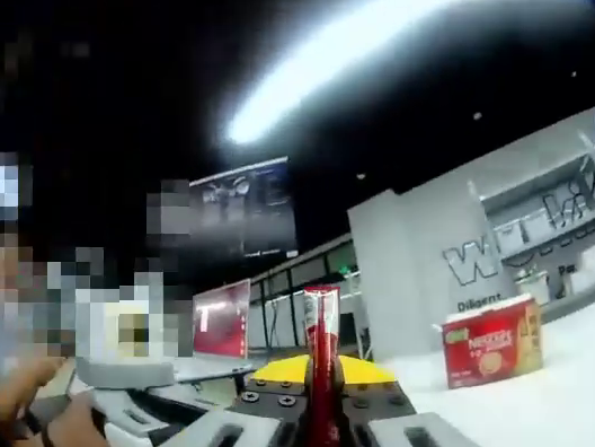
i need the depth for the coffee pouch near (x=322, y=370)
0.10 m

i need the depth for the point at (x=441, y=254)
2.34 m

i need the depth for the point at (x=323, y=261)
4.23 m

i need the depth for the point at (x=380, y=52)
1.41 m

i need the depth for the point at (x=462, y=280)
2.08 m

